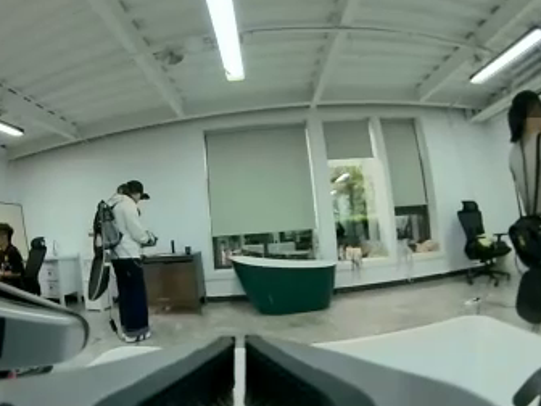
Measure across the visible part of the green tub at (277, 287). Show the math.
Physical size: about 100.8 cm
Opposite edges: (242, 284), (332, 288)
Size in pixels = sqrt((332 - 242)^2 + (288 - 284)^2) = 90 px
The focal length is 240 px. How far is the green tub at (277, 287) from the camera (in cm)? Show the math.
Distance from the camera = focal length * physical size / size in pixels = 240 * 100.8 / 90 = 268.8 cm
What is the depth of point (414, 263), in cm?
304.3
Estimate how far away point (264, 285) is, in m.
2.594
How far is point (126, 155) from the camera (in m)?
3.508
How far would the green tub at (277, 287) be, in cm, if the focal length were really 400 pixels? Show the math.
Distance from the camera = focal length * physical size / size in pixels = 400 * 100.8 / 90 = 448.0 cm
